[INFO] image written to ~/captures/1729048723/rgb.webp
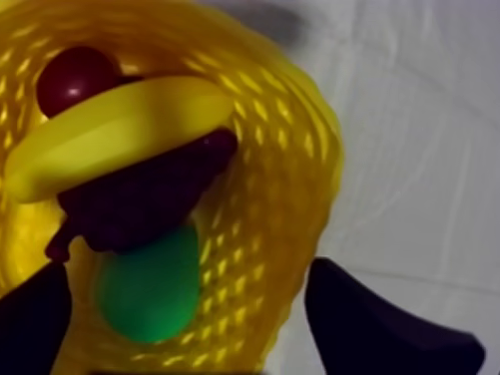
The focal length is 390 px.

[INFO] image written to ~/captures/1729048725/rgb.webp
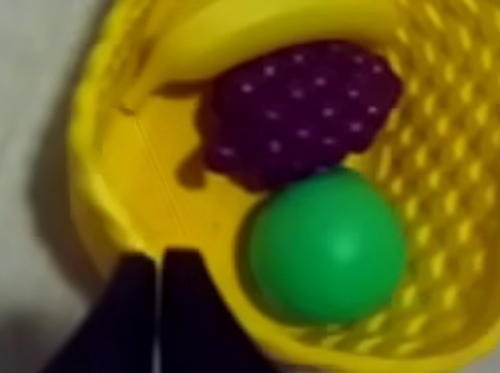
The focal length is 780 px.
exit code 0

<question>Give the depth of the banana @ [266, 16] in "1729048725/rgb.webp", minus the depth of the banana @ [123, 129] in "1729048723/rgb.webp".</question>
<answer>13.8 cm.</answer>
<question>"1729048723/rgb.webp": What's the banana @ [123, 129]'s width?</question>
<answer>About 3.7 cm.</answer>
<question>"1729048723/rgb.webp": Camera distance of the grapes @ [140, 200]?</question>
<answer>About 20.0 cm.</answer>
